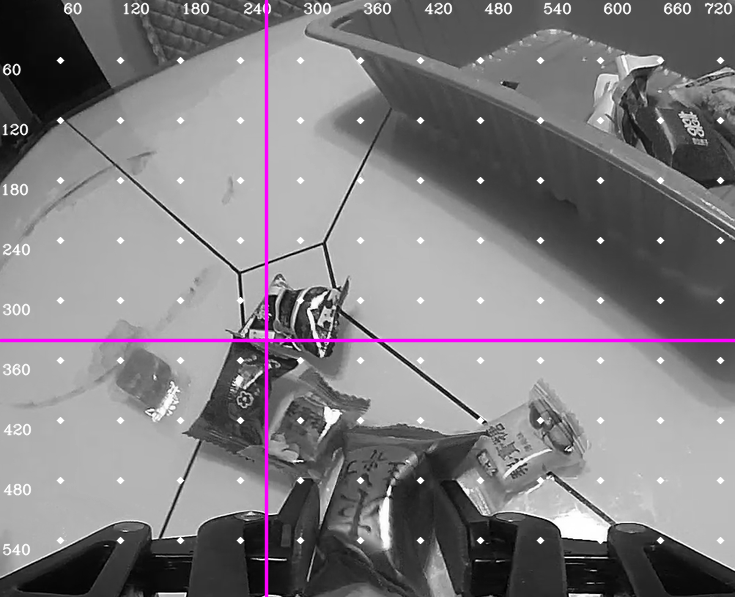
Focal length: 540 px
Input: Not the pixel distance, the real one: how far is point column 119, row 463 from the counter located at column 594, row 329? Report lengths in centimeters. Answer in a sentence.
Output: The estimated distance from the counter located at column 594, row 329 to point column 119, row 463 is 20.9 cm.
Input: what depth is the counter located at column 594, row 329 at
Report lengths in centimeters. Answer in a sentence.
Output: The z-distance from the camera to the counter located at column 594, row 329 is 20.3 cm.
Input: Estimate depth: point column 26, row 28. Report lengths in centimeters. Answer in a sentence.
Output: Seen from the camera, point column 26, row 28 lies at a depth of 221.9 cm.
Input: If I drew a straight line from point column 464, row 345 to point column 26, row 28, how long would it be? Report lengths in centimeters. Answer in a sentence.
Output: distance from point column 464, row 345 to point column 26, row 28 is roughly 308.8 cm
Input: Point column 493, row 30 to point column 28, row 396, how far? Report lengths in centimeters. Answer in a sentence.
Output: Point column 493, row 30 and point column 28, row 396 are 37.3 cm apart.
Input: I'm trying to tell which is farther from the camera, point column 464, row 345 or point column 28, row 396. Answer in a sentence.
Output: Out of point column 464, row 345 and point column 28, row 396, the one further from the camera is point column 28, row 396.
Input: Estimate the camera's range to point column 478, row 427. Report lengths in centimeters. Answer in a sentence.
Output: The depth of point column 478, row 427 is 19.0 cm.
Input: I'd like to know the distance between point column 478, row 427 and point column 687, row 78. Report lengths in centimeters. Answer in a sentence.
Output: distance from point column 478, row 427 to point column 687, row 78 is roughly 27.8 cm
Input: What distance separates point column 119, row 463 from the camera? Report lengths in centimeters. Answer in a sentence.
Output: Point column 119, row 463 appears at a camera distance of 21.7 cm.
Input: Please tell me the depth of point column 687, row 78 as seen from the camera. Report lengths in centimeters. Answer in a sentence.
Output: The camera sees point column 687, row 78 at a depth of 29.5 cm.
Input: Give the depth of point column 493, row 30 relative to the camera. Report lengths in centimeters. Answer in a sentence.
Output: Along the camera's viewing axis, point column 493, row 30 is 34.3 cm out.
